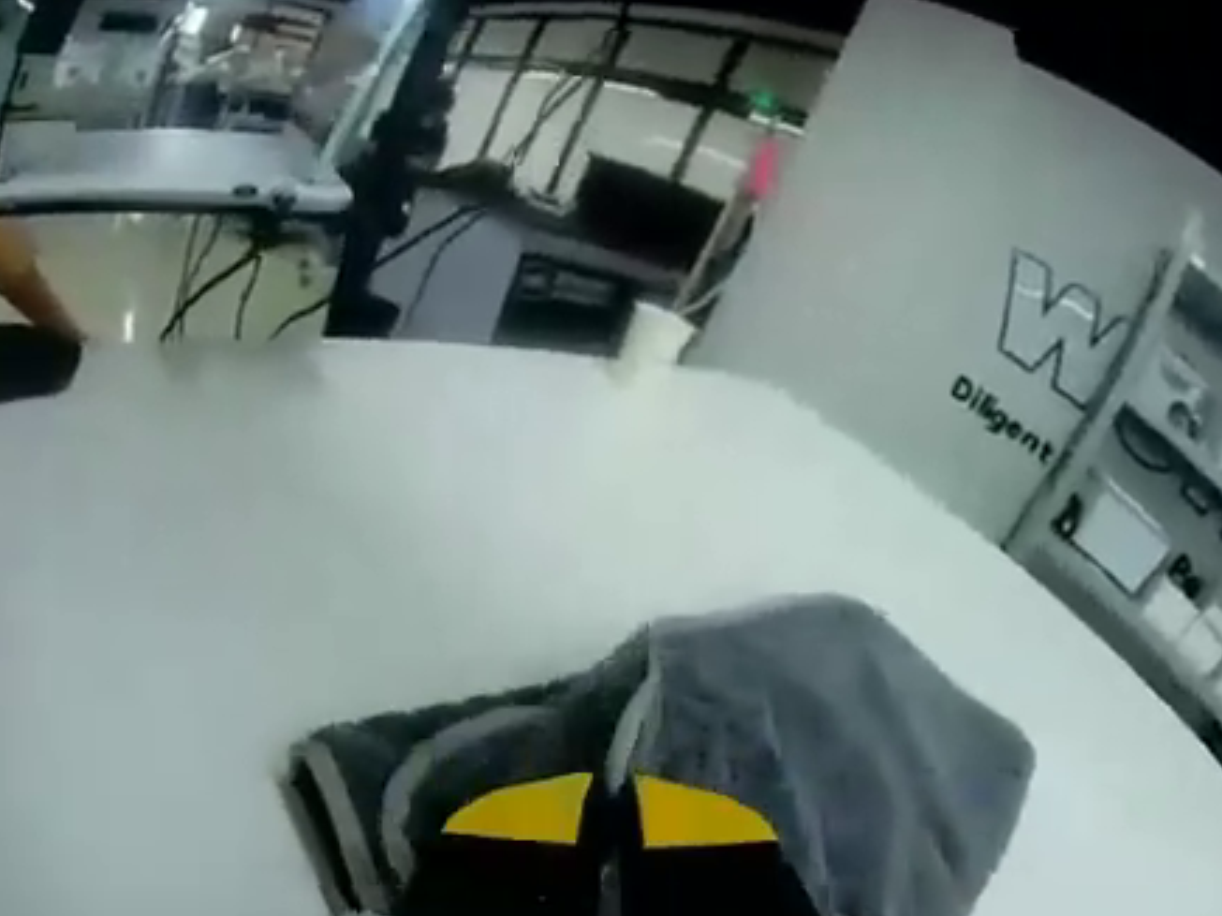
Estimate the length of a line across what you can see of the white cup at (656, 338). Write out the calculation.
True size ≈ 8.1 cm
Edge pixels: (642, 379), (667, 310)
Apparent size = √((667 - 642)² + (379 - 310)²) = 73 px
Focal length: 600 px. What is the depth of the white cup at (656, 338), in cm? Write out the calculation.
Distance from the camera = focal length × true size / apparent size = 600 × 8.1 / 73 = 66.6 cm
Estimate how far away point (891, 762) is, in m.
0.228
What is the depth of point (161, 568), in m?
0.195
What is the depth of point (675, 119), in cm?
320.4
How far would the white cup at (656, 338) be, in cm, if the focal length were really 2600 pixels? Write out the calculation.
Distance from the camera = focal length × true size / apparent size = 2600 × 8.1 / 73 = 288.5 cm
